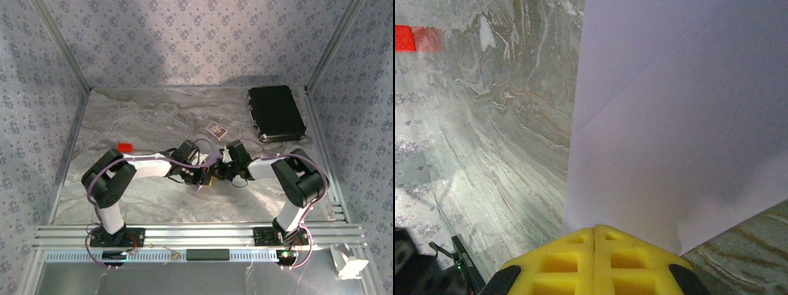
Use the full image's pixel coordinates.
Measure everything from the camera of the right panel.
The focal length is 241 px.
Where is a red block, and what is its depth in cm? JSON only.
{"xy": [407, 38], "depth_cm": 30.0}
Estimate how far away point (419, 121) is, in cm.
47.6
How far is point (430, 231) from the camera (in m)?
0.635
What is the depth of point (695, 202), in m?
0.061
